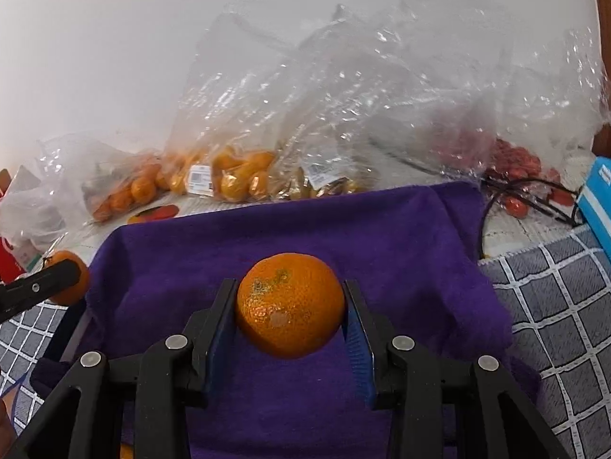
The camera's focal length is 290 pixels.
Seen from the camera, does the red fruit seen at column 515, row 207 appear closer or farther than the yellow fruit seen at column 290, row 301?
farther
right or left: where does the red fruit seen at column 515, row 207 have to go to get to the yellow fruit seen at column 290, row 301?
left
Judging by the image, which way, down or up, should the red fruit seen at column 515, row 207 go to reach the yellow fruit seen at column 290, row 301?
down
The gripper's maximum opening is 2 centimeters. Is the yellow fruit seen at column 290, row 301 narrow enough to go between the fingers? (Y/N)
N.
